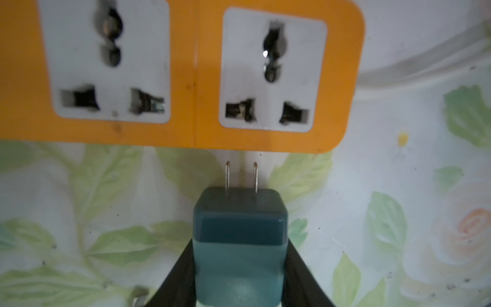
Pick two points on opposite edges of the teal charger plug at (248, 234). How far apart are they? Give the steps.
Actual size ~ 4.0 cm
Opposite edges: (193, 234), (287, 234)
Size in the image = 287 - 193 = 94 px
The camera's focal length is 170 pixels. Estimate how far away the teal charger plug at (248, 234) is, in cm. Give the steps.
Distance = focal length * actual size / size in the image = 170 * 4.0 / 94 = 7.2 cm
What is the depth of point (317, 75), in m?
0.06
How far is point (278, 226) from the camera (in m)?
0.07
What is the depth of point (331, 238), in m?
0.11
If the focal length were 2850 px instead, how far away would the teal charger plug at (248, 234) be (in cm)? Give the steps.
Distance = focal length * actual size / size in the image = 2850 * 4.0 / 94 = 121.3 cm
